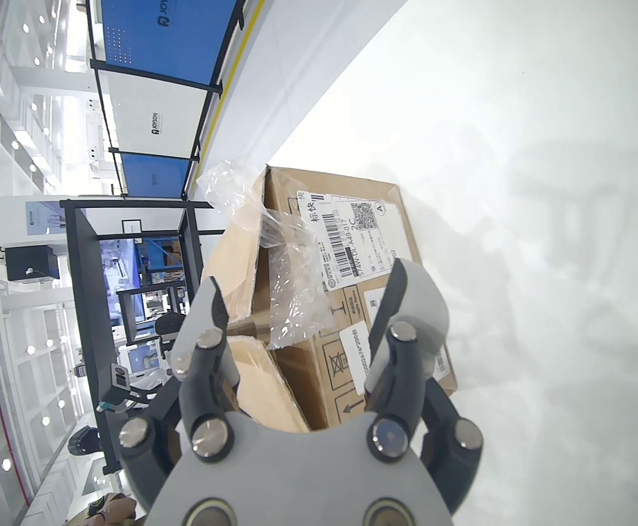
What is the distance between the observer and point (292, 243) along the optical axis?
0.17m

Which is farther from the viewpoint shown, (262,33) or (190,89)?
(190,89)

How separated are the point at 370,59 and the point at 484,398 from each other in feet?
1.30

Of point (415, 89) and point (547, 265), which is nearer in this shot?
point (547, 265)

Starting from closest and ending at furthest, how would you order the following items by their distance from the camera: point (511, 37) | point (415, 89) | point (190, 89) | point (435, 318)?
point (435, 318)
point (511, 37)
point (415, 89)
point (190, 89)

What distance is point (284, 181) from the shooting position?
0.18 meters

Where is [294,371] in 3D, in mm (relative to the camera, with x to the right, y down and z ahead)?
(-11, 77, 175)

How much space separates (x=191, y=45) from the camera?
74.77 inches

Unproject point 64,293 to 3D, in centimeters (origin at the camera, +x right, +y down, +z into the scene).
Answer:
(-398.0, 44.8, 378.1)

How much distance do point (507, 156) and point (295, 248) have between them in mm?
191

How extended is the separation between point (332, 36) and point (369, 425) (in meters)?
1.64

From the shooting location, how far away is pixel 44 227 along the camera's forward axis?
3293 mm

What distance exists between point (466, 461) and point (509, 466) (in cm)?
25.1

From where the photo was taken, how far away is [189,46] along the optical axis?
6.237 feet

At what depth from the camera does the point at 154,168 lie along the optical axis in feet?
10.94

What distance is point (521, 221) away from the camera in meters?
0.18

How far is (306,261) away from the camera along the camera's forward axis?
0.17 m

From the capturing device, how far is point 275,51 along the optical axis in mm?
1605

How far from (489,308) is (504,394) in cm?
8.0

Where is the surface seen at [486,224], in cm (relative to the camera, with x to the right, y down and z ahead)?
(15.9, -3.6, 20.6)

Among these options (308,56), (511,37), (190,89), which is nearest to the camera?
(511,37)

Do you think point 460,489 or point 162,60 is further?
point 162,60

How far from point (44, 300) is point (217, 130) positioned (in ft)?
12.91
